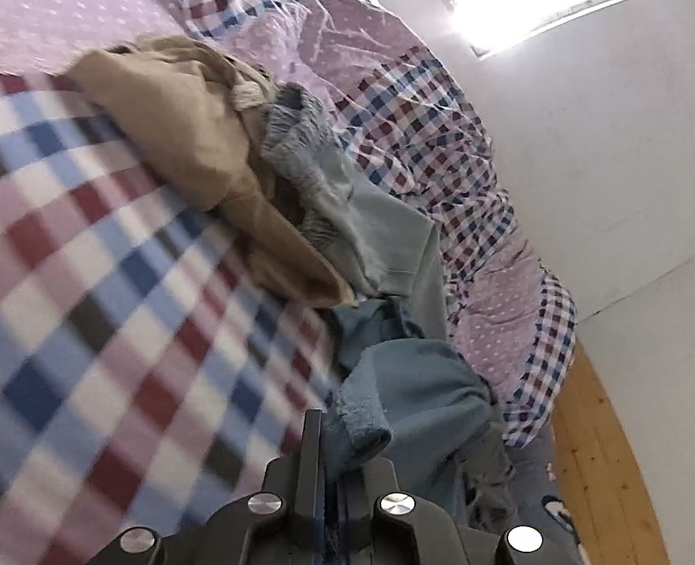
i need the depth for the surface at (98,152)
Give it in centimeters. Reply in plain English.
Measured from the camera, the surface at (98,152) is 21.5 cm away.
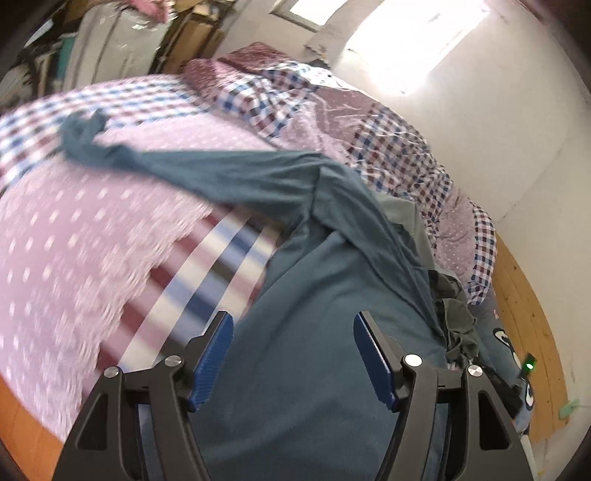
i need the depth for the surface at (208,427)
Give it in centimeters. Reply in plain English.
Measured from the camera, the surface at (208,427) is 13.9 cm away.
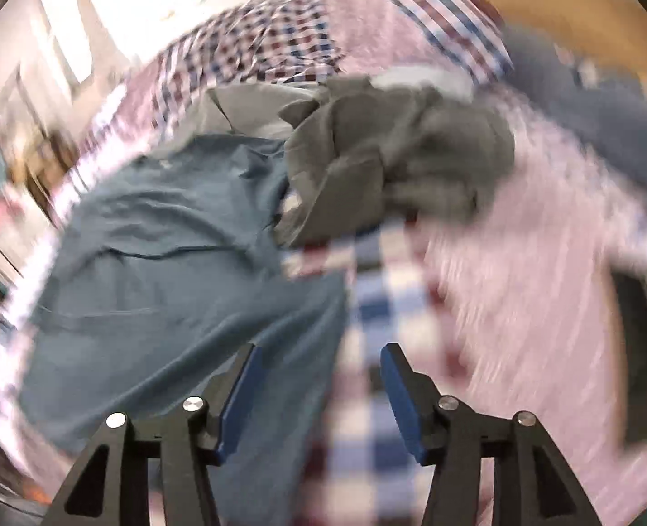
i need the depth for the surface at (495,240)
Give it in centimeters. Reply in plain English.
Measured from the camera, the surface at (495,240) is 20.1 cm away.
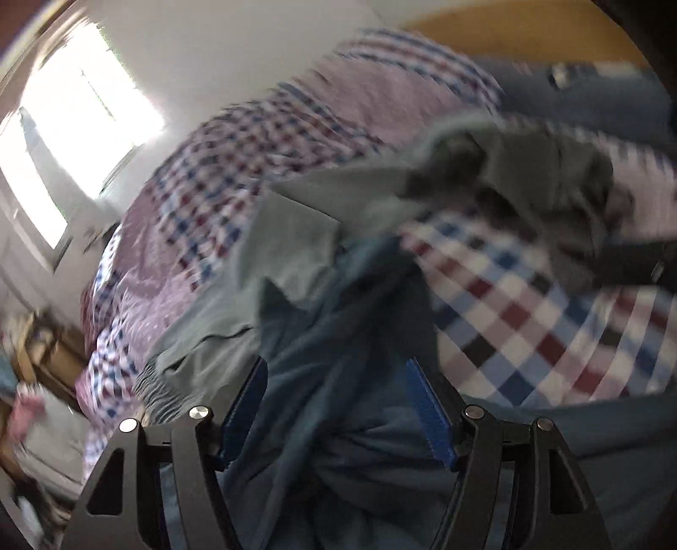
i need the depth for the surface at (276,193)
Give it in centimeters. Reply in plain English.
Measured from the camera, the surface at (276,193) is 37.2 cm away.
